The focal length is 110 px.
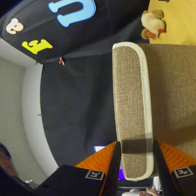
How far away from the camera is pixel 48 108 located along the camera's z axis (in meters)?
1.481

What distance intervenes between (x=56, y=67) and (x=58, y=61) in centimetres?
9.7

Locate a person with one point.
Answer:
(0,157)

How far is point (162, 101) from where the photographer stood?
139 mm

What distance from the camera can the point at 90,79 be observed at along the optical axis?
4.042 ft

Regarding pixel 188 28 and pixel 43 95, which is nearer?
pixel 188 28

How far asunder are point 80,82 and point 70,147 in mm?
900

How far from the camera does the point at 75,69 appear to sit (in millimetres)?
1332

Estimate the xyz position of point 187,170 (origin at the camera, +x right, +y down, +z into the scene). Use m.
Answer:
(0.057, 0.064, 0.045)

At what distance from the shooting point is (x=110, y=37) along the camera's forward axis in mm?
989

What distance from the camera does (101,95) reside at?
116.8 cm

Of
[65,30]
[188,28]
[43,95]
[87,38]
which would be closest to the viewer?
[188,28]

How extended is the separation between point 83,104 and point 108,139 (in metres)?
0.502

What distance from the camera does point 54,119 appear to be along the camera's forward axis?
141.5 cm

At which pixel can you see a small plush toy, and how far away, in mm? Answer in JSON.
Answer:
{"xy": [153, 24], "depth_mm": 309}

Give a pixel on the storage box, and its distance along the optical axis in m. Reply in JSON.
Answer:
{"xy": [185, 98], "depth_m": 0.131}

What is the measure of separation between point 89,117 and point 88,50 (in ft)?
2.817

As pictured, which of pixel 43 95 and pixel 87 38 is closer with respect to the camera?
pixel 87 38

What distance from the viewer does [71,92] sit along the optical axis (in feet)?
4.341

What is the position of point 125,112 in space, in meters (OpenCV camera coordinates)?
(0.035, 0.022, 0.140)
